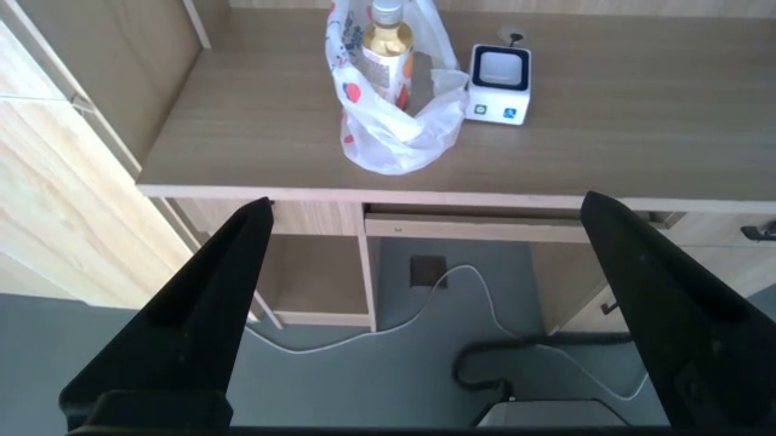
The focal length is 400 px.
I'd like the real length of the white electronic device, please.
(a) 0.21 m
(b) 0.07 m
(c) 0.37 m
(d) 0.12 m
d

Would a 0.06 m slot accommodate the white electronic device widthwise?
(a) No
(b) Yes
a

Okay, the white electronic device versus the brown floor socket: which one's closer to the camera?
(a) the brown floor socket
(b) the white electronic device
b

